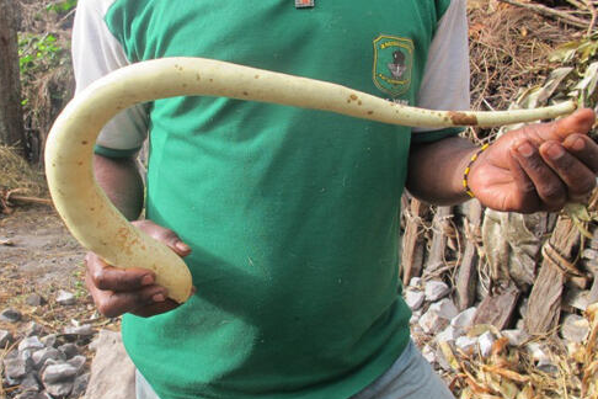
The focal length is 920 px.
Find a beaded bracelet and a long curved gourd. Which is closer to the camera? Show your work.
Beaded bracelet: pixel (469, 168), depth ≈ 132.9 cm
Long curved gourd: pixel (197, 80), depth ≈ 120.6 cm
Depths: 120.6 < 132.9
Closer: long curved gourd
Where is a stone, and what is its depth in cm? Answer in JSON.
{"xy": [111, 382], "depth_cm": 215.3}
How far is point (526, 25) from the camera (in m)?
2.275
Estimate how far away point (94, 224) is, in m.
1.293
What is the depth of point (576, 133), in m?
1.186
